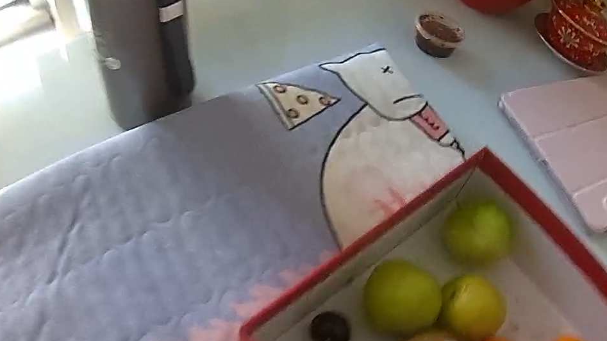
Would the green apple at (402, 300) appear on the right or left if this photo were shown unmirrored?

right

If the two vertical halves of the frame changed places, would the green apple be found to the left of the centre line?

yes

